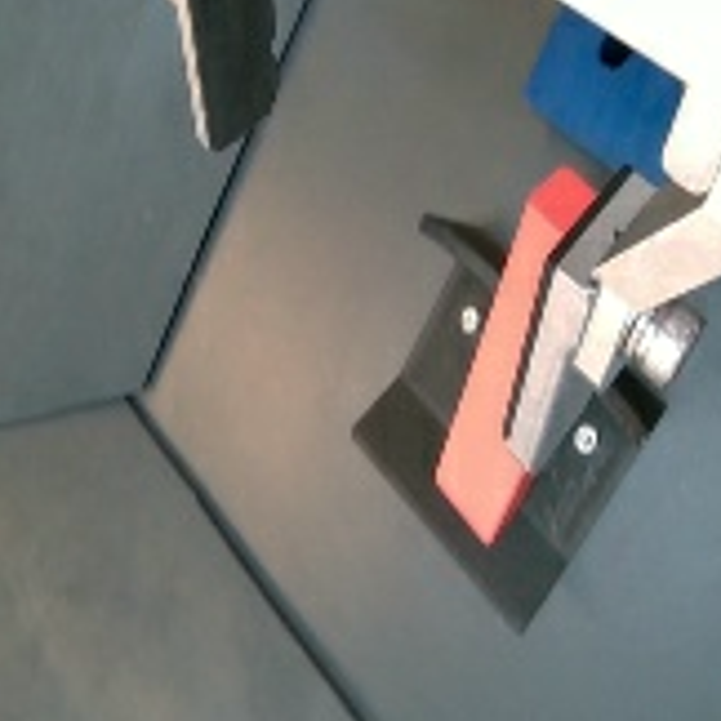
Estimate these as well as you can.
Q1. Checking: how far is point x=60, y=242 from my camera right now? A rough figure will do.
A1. 0.45 m

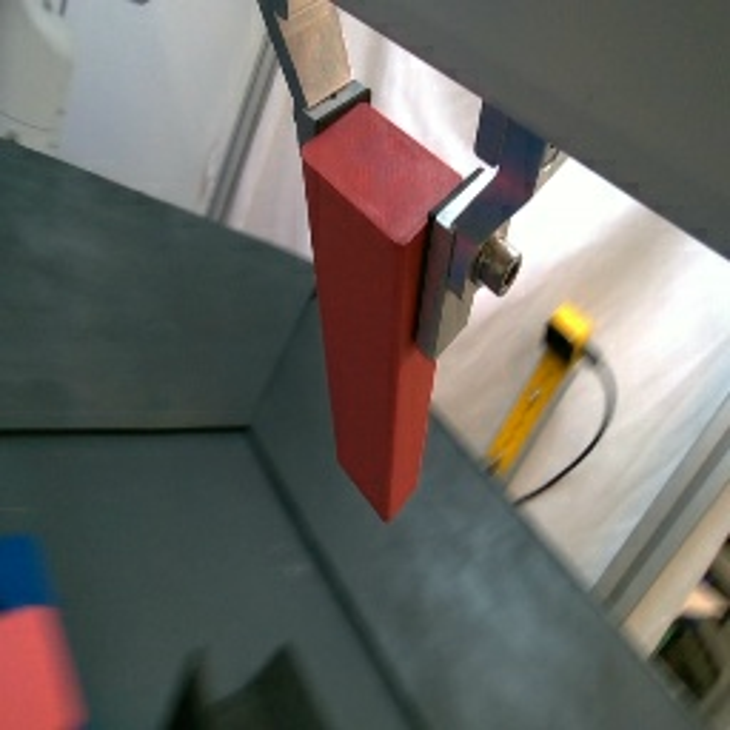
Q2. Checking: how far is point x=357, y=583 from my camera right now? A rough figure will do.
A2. 0.50 m

